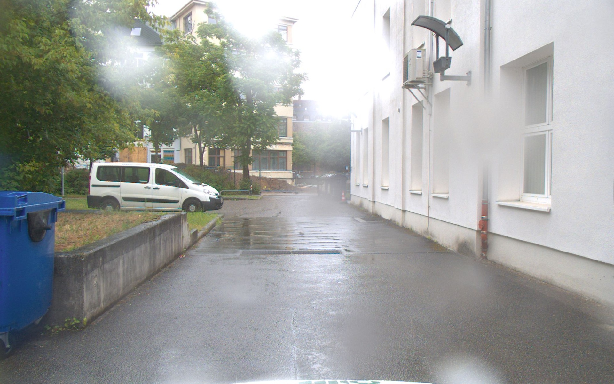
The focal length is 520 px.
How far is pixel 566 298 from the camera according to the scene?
21.5ft

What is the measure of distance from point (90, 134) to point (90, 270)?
19.5ft

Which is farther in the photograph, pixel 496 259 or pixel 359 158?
pixel 359 158

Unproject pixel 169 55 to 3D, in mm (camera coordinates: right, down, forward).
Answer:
(-2690, -2381, 9707)

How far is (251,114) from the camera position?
112 ft

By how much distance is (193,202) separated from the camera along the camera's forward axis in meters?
18.9

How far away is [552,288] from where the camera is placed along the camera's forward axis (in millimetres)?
7116

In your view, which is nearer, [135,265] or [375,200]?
[135,265]

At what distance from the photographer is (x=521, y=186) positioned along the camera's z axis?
29.9 feet

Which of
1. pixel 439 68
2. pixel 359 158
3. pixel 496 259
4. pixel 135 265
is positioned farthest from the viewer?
pixel 359 158

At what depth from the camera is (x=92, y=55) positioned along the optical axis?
1060 cm

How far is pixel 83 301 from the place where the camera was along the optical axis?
5034mm

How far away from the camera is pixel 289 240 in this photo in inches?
511

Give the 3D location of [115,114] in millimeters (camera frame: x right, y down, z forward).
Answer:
(-4684, -1681, 12297)

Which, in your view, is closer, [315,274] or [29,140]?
[315,274]

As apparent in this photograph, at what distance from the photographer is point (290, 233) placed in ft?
46.2

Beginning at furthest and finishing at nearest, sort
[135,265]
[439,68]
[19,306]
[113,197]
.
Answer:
[113,197], [439,68], [135,265], [19,306]

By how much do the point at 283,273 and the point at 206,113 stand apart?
1072 inches

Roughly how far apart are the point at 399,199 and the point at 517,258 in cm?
694

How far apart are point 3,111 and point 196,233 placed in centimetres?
464

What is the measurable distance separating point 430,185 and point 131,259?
7.96 meters

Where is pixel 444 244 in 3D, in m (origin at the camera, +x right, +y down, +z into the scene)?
(2.97, 1.19, 11.53)

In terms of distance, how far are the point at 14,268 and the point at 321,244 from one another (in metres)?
8.29
